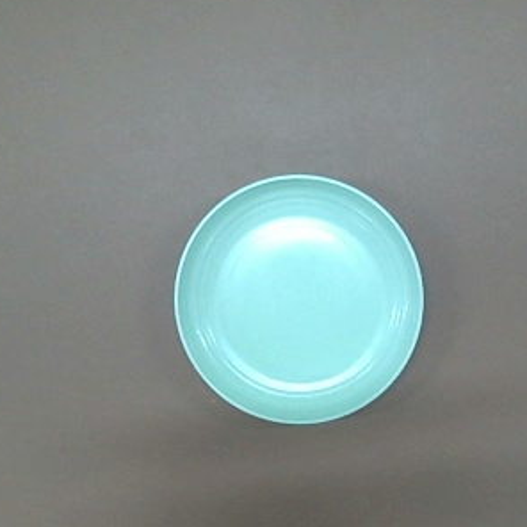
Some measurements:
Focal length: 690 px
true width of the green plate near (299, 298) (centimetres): 20
